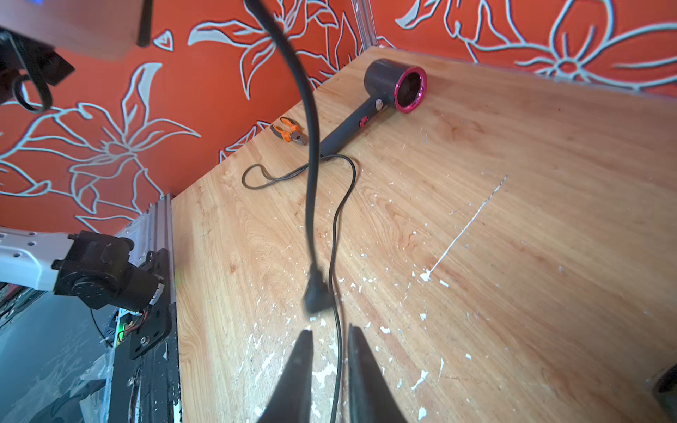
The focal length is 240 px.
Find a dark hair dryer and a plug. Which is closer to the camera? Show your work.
Dark hair dryer: at (396, 83), depth: about 42.8 cm
Plug: at (318, 298), depth: about 32.1 cm
Comparison: 32.1 < 42.8
Closer: plug
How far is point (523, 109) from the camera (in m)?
0.37
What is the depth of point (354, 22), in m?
0.70
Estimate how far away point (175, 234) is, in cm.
54.3
